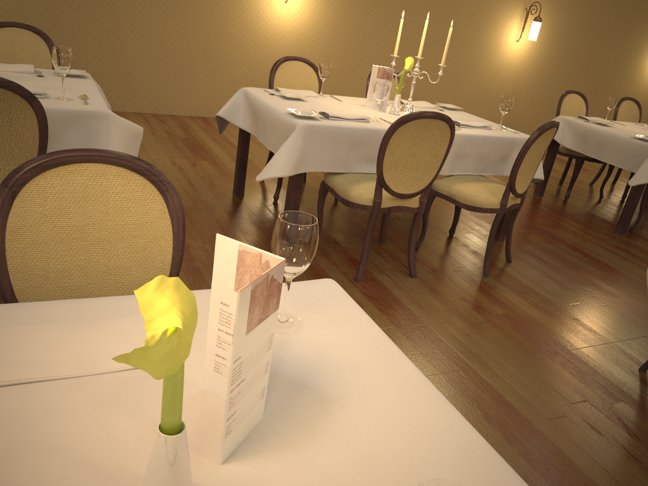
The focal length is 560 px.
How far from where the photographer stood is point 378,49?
22.0 ft

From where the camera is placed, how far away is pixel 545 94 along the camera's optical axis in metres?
8.16

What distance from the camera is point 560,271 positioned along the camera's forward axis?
3.67 m

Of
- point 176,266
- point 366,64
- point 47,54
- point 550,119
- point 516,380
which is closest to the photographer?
point 176,266

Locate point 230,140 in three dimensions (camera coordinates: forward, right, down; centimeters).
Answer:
(539, -90, -98)

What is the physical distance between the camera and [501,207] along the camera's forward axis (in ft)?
10.7

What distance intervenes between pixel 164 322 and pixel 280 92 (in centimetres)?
330

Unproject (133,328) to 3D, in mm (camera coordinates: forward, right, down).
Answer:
(993, -336, 151)

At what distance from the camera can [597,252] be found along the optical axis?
413cm

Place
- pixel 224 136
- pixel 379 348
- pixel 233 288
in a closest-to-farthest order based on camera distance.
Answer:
pixel 233 288
pixel 379 348
pixel 224 136

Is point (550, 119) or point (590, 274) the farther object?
point (550, 119)

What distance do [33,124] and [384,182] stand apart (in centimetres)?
159

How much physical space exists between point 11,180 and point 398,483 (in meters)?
1.02

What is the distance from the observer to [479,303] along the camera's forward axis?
3048 mm

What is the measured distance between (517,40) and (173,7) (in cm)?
454

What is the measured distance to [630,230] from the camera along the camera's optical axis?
473cm

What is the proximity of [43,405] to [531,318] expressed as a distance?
2648mm

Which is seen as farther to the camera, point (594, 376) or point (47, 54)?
point (47, 54)

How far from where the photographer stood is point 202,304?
45.0 inches

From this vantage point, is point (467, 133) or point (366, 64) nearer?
point (467, 133)

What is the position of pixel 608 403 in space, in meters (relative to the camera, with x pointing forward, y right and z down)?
(2.38, 1.21, 0.68)

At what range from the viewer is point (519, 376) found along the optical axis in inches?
96.7

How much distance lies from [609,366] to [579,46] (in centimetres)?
678
